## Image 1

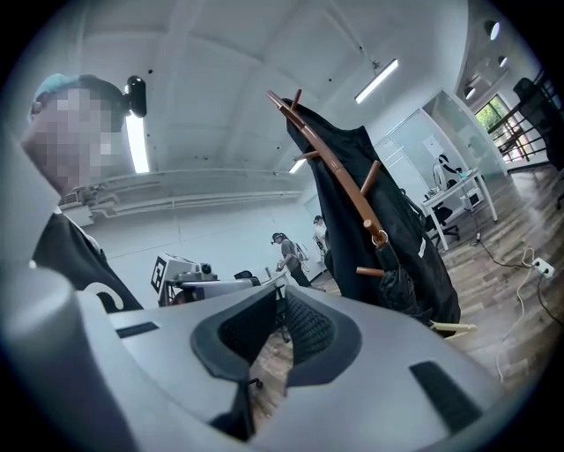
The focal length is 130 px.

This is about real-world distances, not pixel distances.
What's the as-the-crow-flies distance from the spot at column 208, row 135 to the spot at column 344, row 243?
3.1 m
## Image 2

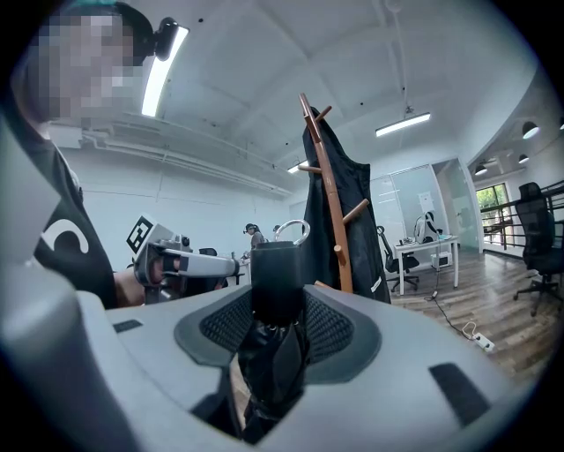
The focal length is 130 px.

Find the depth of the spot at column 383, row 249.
2.3 m
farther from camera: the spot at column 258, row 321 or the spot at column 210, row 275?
the spot at column 210, row 275
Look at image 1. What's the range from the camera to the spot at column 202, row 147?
2.4 m
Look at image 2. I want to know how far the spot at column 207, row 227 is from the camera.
2.6 m
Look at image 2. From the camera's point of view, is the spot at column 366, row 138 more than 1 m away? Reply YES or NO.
YES
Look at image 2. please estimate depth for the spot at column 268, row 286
0.1 m
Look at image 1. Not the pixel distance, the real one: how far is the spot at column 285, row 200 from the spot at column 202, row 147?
2.8 m
